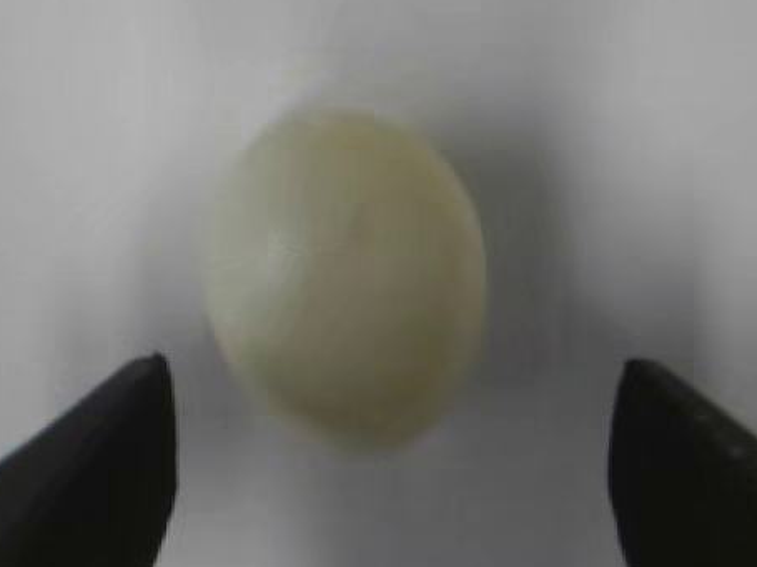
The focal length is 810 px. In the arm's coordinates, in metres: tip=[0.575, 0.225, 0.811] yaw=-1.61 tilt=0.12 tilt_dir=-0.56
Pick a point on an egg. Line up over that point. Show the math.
Egg: at (345, 301)
Spot straight below the gripper: (394, 427)
Gap right in the picture ≈ -0.008 m
Gap up in the picture ≈ 0.021 m
Picture right, in the arm's axes = (cos(yaw), sin(yaw)) = (cos(-1.61), sin(-1.61)) = (-0.039, -0.999)
Picture up, in the arm's axes = (-sin(yaw), cos(yaw)) = (0.999, -0.039)
Move = gap right × picture right + gap up × picture up = -0.008 × (-0.039, -0.999) + 0.021 × (0.999, -0.039) = (0.021, 0.007) m
Goal = tip + move = (0.575, 0.225) + (0.021, 0.007) = (0.596, 0.232) m
Distance to move = √(0.021² + 0.007²) = 0.022 m
Already lined up (within 0.02 m)? 0.022 ≥ 0.02, so no
